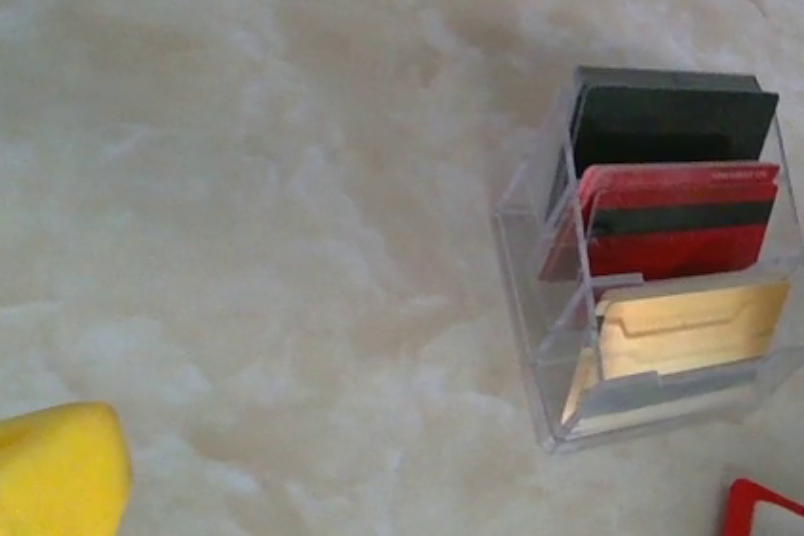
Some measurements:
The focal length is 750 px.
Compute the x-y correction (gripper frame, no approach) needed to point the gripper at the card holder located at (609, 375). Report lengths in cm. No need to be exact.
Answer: 4 centimeters to the right, 11 centimeters down
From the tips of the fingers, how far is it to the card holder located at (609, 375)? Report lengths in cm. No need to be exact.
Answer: 17 centimeters
